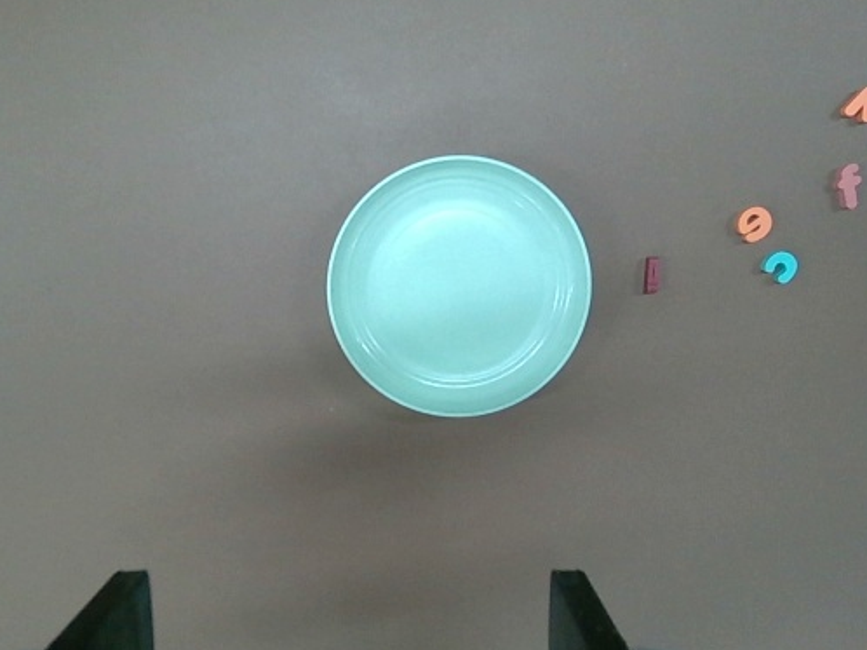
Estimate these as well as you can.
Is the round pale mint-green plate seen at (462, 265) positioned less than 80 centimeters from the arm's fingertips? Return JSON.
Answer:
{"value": true}
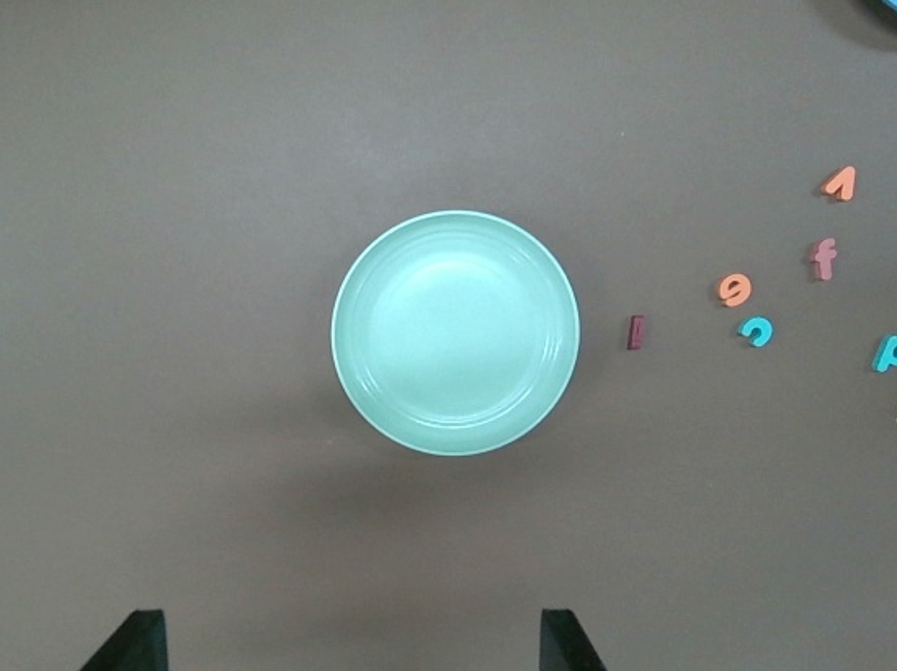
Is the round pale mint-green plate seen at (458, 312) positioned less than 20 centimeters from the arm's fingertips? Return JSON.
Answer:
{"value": false}
